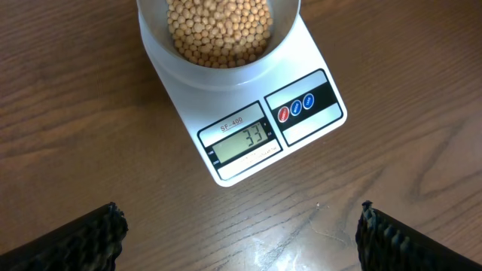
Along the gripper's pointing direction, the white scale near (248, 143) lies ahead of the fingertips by 140 millimetres.
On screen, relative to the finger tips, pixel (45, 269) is lower.
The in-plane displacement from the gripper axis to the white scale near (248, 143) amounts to 6 millimetres right and 39 millimetres down.
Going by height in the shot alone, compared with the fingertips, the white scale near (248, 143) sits higher.
